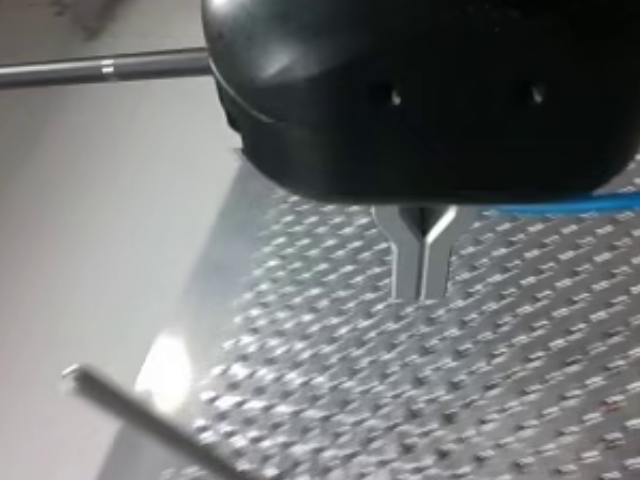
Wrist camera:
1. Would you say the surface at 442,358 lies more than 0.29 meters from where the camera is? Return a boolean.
true
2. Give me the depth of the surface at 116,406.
0.26 meters
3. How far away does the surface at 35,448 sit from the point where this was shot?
1.24 meters
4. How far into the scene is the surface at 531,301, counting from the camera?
0.37 meters
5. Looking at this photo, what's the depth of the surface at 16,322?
1.47 meters
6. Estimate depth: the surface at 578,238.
0.38 meters
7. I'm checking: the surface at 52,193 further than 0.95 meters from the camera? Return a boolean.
true
